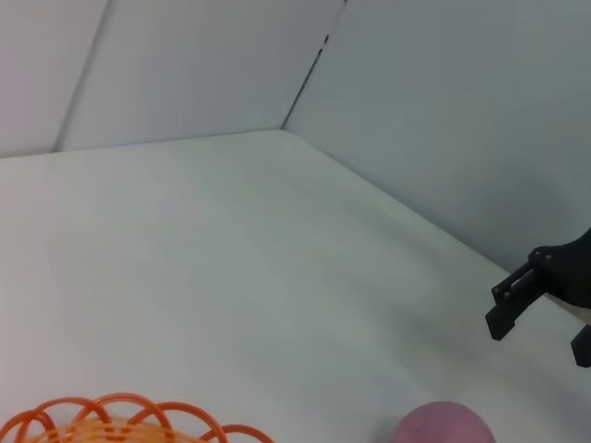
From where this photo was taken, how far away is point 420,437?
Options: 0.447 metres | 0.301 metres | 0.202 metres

0.447 metres

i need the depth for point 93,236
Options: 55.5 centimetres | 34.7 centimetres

55.5 centimetres

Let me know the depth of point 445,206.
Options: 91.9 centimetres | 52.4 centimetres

91.9 centimetres

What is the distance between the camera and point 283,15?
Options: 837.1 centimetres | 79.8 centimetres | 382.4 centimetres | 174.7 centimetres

79.8 centimetres

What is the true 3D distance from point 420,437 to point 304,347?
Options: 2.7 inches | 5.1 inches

5.1 inches

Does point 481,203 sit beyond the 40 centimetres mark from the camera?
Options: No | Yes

Yes

